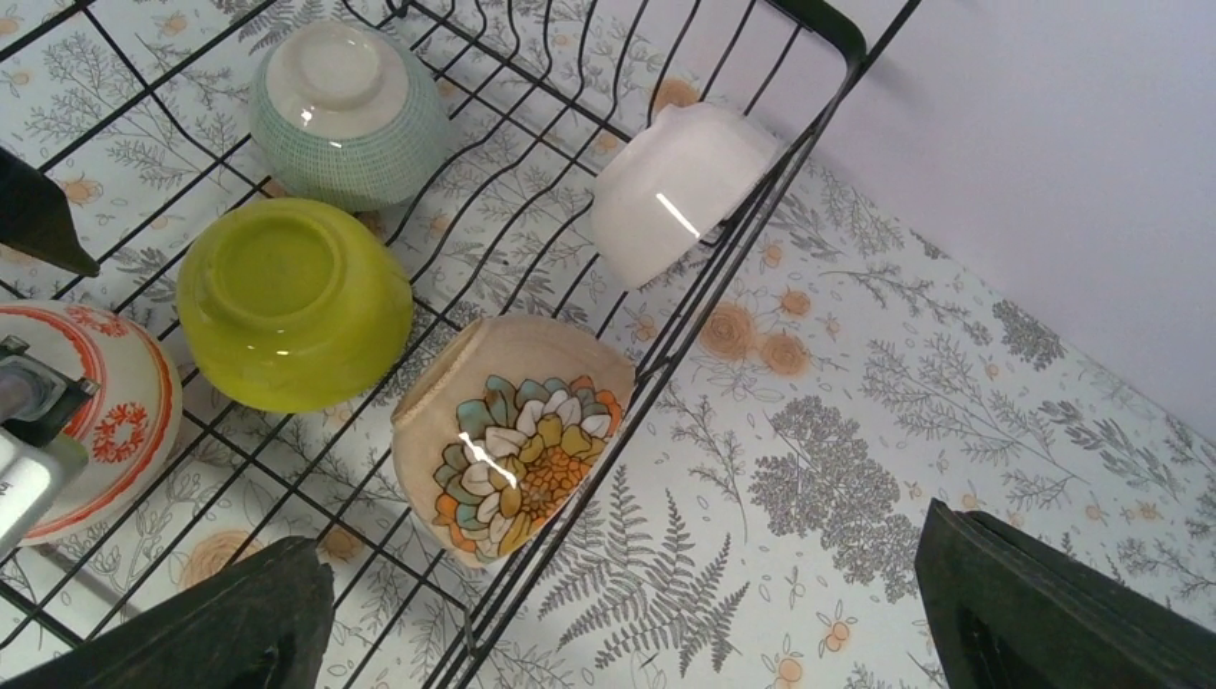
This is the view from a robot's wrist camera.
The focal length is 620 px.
The physical width of the white bowl at 686,171 comes out to 5.9 centimeters.
The real-world width of the yellow-green bowl at 293,286 is close to 10.1 centimeters.
The actual length of the white bowl at 686,171 is close to 9.4 centimeters.
The depth of the red-patterned bowl at 91,343 is 26.2 centimeters.
Between the yellow-green bowl at 293,286 and the tan flowered bowl at 508,415, the lens is nearest to the tan flowered bowl.
